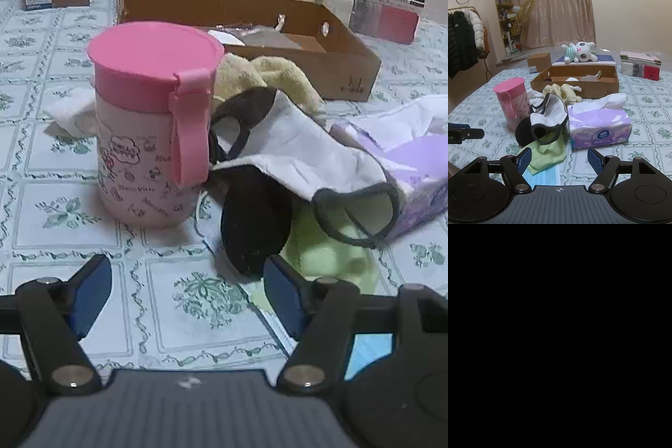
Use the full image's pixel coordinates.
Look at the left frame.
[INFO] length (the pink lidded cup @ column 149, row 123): 0.156 metres.
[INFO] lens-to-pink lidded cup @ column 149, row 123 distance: 0.246 metres.
